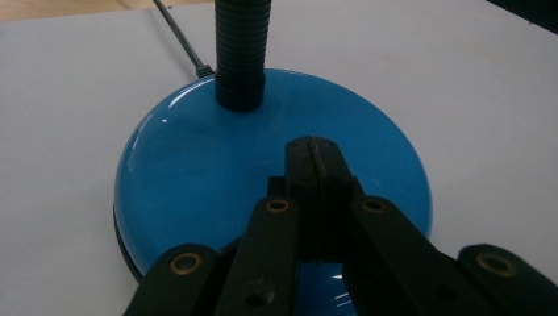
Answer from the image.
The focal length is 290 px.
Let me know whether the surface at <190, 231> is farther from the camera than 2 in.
yep
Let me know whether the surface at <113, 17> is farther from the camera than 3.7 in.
yep
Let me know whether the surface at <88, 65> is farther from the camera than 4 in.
yep
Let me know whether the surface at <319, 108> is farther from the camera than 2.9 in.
yep
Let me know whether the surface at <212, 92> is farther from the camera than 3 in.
yep
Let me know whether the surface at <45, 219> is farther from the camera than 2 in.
yep
